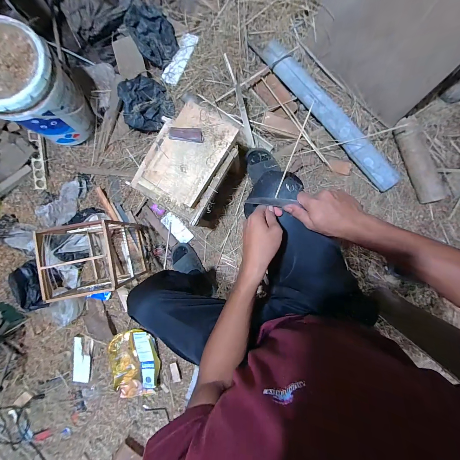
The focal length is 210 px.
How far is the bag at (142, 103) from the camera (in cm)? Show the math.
Opposite edges: (143, 75), (144, 132)
Real span ~ 25.5 cm
Span in the image = sqrt((144 - 143)**2 + (132 - 75)**2) = 57 px
Distance = focal length * real span / span in the image = 210 * 25.5 / 57 = 93.9 cm
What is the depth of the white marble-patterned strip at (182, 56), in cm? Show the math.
Opposite edges: (192, 34), (166, 83)
Real span ~ 24.7 cm
Span in the image = sqrt((192 - 166)**2 + (83 - 34)**2) = 55 px
Distance = focal length * real span / span in the image = 210 * 24.7 / 55 = 94.3 cm
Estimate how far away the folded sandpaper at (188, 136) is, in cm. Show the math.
Opposite edges: (168, 134), (203, 135)
Real span ~ 10.9 cm
Span in the image = sqrt((203 - 168)**2 + (135 - 134)**2) = 35 px
Distance = focal length * real span / span in the image = 210 * 10.9 / 35 = 65.4 cm
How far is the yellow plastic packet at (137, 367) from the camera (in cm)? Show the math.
Opposite edges: (134, 328), (134, 397)
Real span ~ 31.5 cm
Span in the image = 397 - 328 = 69 px
Distance = focal length * real span / span in the image = 210 * 31.5 / 69 = 95.9 cm
